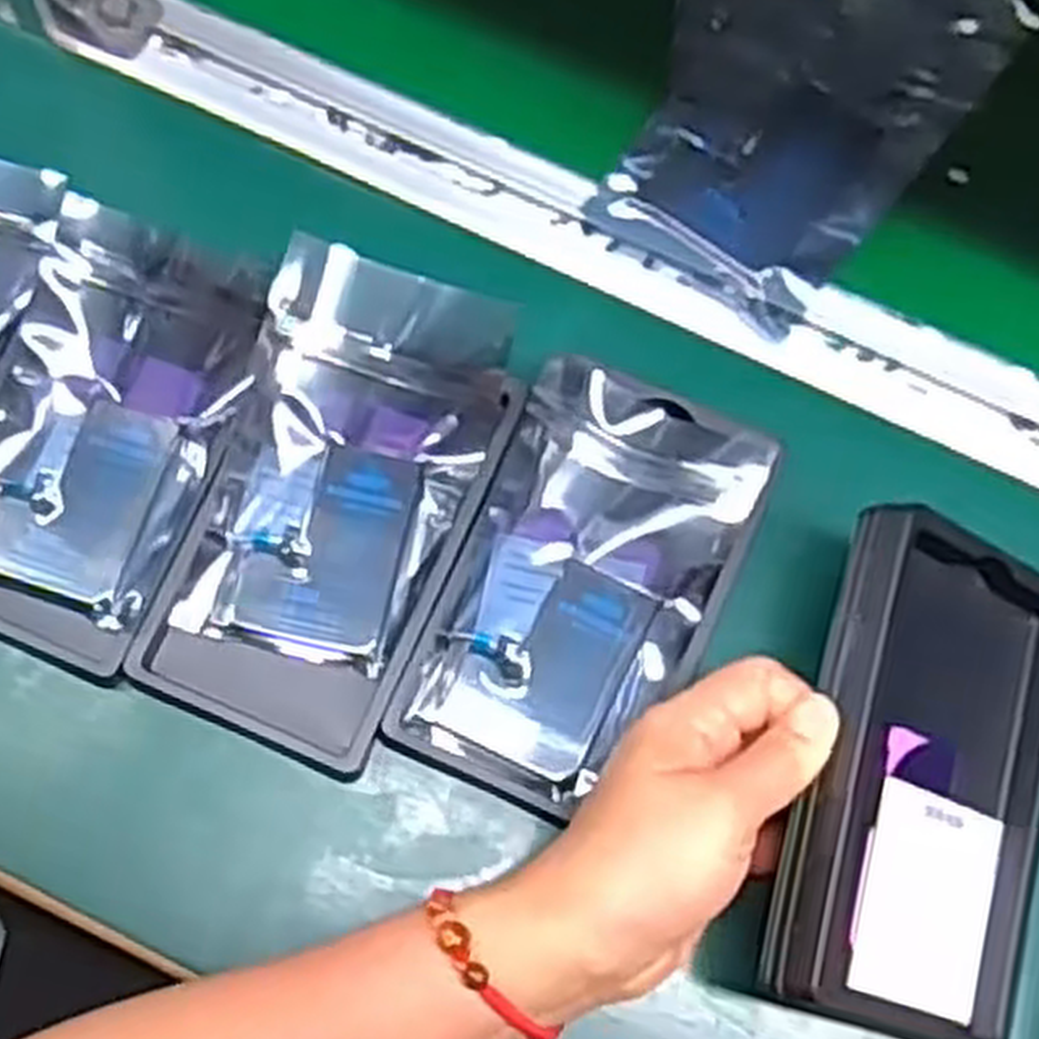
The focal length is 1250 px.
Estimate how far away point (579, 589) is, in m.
0.43
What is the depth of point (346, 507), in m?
0.43
